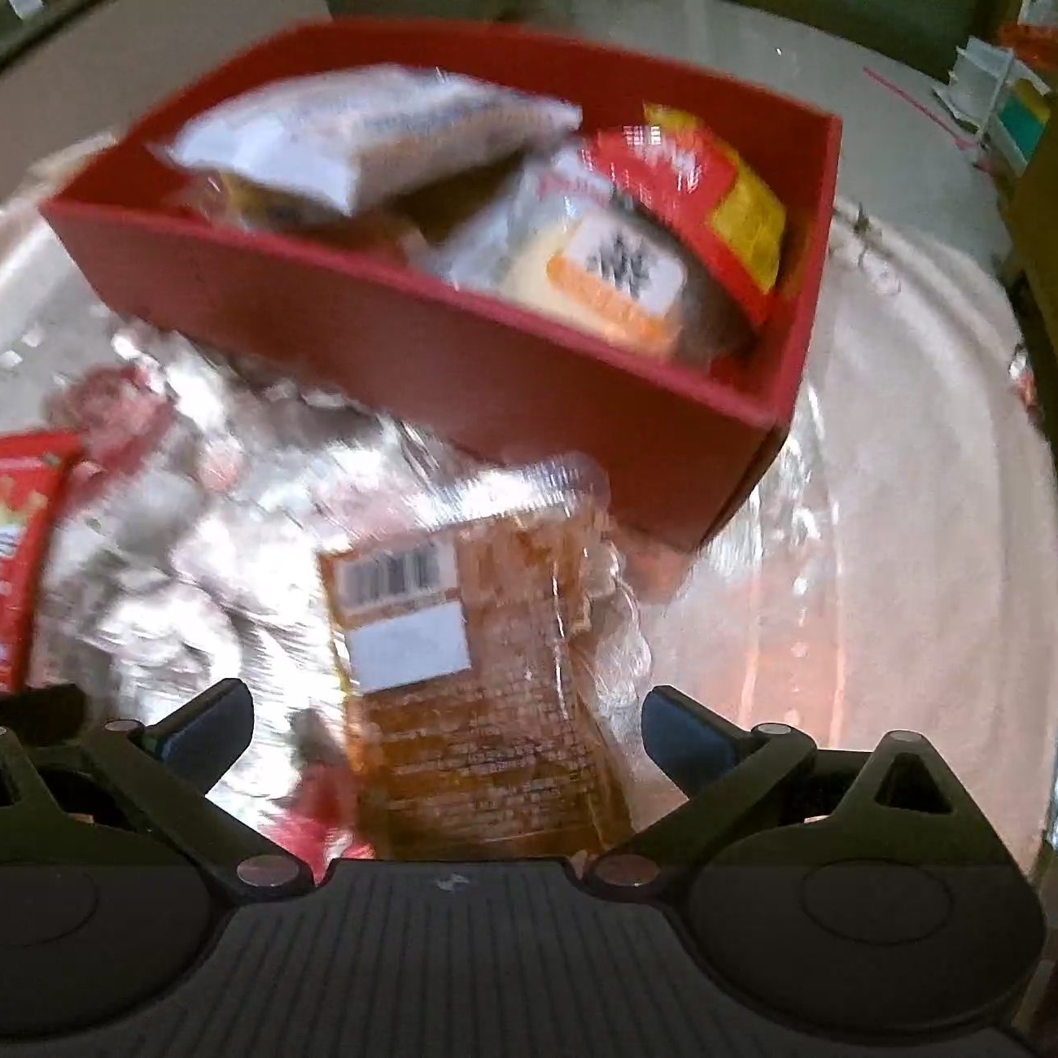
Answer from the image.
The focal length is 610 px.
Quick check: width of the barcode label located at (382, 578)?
1.5 cm
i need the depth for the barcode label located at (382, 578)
16.4 cm
